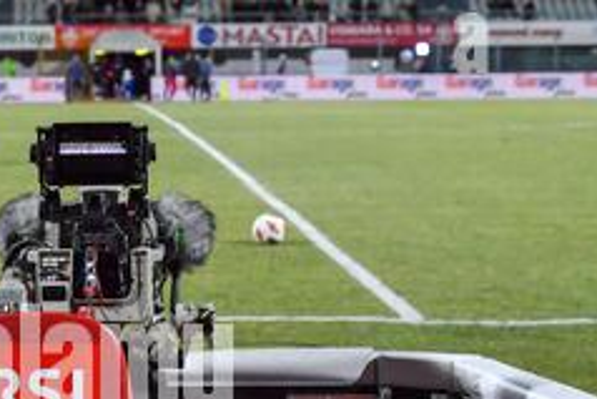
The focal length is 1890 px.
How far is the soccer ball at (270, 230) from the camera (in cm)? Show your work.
Opposite edges: (251, 228), (286, 228)
Physical size ≈ 27.2 cm
Apparent size = 286 − 251 = 35 px
Distance from the camera = focal length × physical size ÷ apparent size = 1890 × 27.2 ÷ 35 = 1468.8 cm
